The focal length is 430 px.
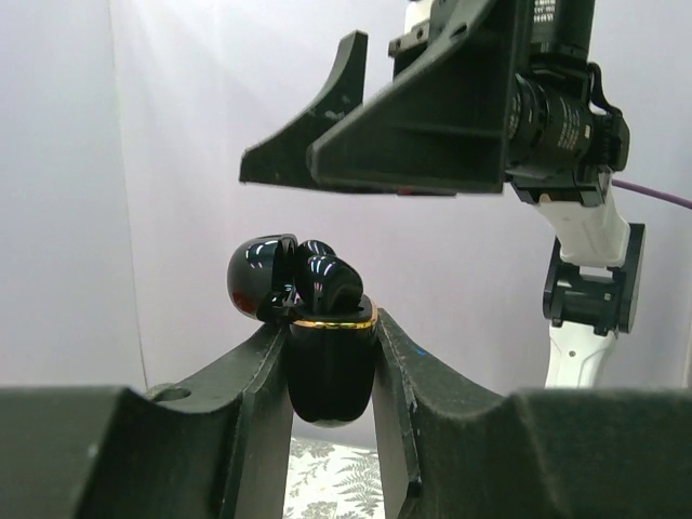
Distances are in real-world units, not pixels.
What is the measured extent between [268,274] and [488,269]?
0.656 meters

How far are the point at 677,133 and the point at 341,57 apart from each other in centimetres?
59.8

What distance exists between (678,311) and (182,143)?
90.7cm

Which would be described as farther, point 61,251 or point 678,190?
point 61,251

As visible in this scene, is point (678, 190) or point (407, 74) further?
point (678, 190)

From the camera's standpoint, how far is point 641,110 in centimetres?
60.9

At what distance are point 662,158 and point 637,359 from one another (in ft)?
1.027

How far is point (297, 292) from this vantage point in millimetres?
122

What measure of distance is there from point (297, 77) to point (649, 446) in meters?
0.795

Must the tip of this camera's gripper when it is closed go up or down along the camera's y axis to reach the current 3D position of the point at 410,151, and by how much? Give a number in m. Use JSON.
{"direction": "up", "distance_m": 0.063}

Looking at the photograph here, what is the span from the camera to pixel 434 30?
0.215 m

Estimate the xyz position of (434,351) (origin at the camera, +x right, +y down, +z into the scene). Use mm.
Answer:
(174, 159, 764)

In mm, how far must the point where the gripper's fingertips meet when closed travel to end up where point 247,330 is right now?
753

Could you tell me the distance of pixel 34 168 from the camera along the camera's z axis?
2.354 feet

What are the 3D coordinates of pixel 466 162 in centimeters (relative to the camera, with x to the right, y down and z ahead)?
(5.4, -4.2, 17.6)

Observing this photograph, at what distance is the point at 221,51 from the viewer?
77.6 centimetres

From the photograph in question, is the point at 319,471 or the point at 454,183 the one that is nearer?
the point at 454,183

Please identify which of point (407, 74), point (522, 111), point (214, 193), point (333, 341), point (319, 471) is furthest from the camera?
point (214, 193)

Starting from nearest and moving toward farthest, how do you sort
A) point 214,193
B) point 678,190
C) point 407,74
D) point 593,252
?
point 407,74, point 593,252, point 678,190, point 214,193

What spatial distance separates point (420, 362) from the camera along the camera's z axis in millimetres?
93

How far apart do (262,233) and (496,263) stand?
16.93 inches

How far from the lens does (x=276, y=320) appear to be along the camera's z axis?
0.122 metres

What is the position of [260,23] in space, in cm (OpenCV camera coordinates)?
(-13.7, -42.6, 74.6)

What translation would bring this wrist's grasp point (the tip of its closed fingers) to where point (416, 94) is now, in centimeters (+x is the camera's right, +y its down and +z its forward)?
(3.3, -8.5, 1.8)

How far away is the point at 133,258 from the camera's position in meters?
0.924

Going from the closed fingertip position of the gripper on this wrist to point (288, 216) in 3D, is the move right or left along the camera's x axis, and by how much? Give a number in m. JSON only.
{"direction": "left", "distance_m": 0.091}

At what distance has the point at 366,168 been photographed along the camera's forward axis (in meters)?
0.163
